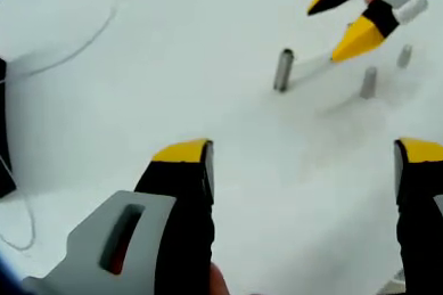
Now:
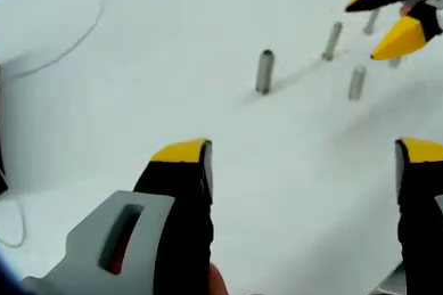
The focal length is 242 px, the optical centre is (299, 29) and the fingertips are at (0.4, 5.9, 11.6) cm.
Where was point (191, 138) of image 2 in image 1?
[193, 138]
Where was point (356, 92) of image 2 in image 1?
[368, 92]
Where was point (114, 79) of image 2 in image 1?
[125, 78]
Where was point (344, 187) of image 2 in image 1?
[348, 187]
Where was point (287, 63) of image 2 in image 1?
[302, 62]
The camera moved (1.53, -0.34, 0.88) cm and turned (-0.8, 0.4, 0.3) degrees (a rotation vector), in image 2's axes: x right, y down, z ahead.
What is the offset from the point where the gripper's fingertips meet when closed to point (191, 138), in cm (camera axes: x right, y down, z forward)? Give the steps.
Match in image 1: (193, 138)
Lens distortion: too large to triangulate
Depth by eye ≈ 20.0 cm
Right of the camera ≈ -10.4 cm
Down from the camera ≈ 10.5 cm
Offset = (right, down, depth) - fingertips = (-10.4, 10.5, 20.0) - (0.4, 5.9, 11.6) = (-10.8, 4.6, 8.4) cm
Would closing now pinch that exact spot? no
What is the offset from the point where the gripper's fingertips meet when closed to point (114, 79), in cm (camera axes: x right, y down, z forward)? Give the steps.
Match in image 1: (125, 78)
Lens distortion: too large to triangulate
Depth by eye ≈ 22.3 cm
Right of the camera ≈ -22.2 cm
Down from the camera ≈ 6.0 cm
Offset = (right, down, depth) - fingertips = (-22.2, 6.0, 22.3) - (0.4, 5.9, 11.6) = (-22.6, 0.1, 10.7) cm
Would closing now pinch that exact spot? no
